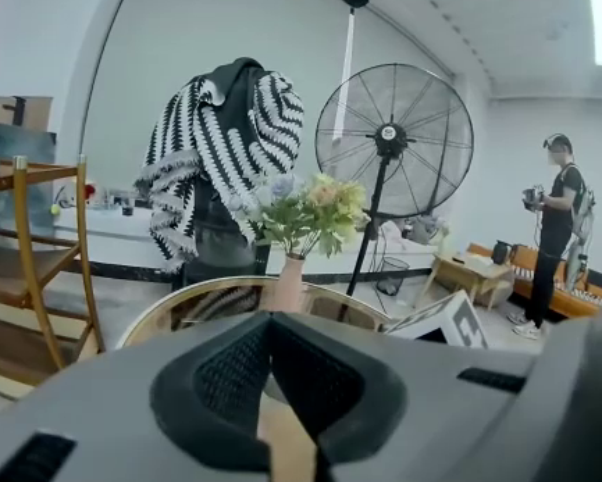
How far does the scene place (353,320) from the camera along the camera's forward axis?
0.588 meters

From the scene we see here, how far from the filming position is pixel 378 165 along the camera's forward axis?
3.250 feet

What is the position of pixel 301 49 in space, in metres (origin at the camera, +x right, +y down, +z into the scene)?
(0.059, -1.331, 1.122)

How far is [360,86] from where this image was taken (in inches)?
35.13

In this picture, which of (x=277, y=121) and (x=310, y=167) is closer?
(x=277, y=121)

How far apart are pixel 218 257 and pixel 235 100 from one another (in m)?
0.803

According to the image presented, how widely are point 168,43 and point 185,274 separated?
4.393 ft

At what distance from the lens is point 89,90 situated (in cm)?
62.5

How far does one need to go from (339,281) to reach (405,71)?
57.65 inches

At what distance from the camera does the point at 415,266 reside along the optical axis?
214.3cm

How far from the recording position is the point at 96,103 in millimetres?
680

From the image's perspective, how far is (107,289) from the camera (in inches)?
32.62

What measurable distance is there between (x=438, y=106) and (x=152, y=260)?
167.8cm

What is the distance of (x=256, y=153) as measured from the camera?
2.062 ft

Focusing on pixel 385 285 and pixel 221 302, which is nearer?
pixel 221 302

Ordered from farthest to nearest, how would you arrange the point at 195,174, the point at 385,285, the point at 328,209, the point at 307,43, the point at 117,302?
the point at 385,285 > the point at 307,43 > the point at 117,302 > the point at 195,174 > the point at 328,209

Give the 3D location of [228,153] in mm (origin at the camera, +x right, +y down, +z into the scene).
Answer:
(-239, -296, 636)

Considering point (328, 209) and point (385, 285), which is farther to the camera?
point (385, 285)

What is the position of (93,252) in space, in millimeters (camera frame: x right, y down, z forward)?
(-1126, 104, 824)

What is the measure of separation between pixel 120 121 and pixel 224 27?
89.8 cm

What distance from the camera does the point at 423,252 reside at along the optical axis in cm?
215.5

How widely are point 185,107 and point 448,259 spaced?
1.759 metres

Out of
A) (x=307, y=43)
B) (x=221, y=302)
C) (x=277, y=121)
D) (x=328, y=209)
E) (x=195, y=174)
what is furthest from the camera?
(x=307, y=43)
